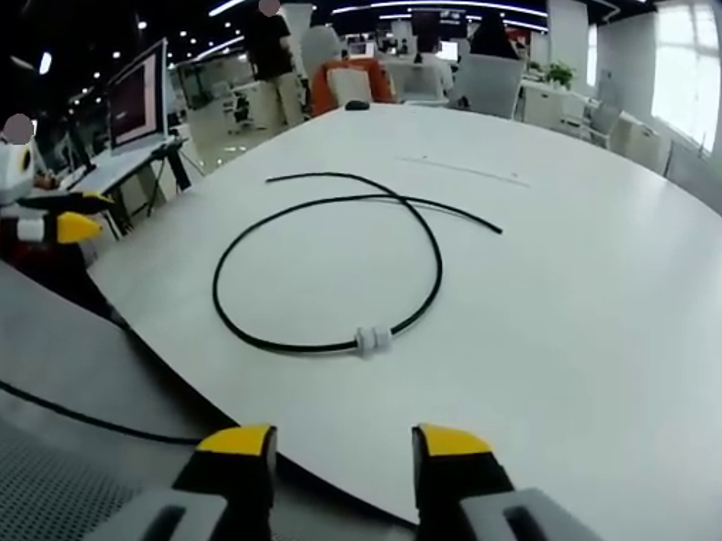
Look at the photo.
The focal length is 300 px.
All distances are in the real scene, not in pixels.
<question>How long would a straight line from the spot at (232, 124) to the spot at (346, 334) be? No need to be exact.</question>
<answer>It's about 467 cm.</answer>
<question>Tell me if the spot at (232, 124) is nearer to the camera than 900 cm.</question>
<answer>yes</answer>
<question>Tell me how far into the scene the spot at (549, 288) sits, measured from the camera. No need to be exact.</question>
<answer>It's about 31 cm away.</answer>
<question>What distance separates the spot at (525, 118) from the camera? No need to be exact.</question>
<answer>The spot at (525, 118) sits about 229 cm away.</answer>
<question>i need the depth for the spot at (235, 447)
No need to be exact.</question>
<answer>The camera is 8 cm from the spot at (235, 447).</answer>
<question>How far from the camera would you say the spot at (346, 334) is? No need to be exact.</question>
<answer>I'd estimate 29 cm.</answer>
